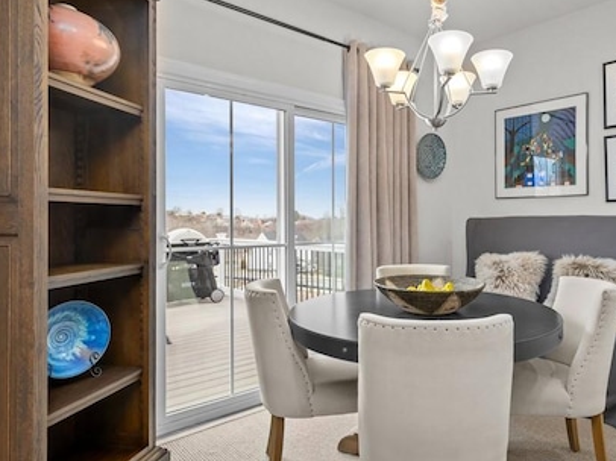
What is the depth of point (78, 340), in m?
1.880
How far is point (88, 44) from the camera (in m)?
1.741
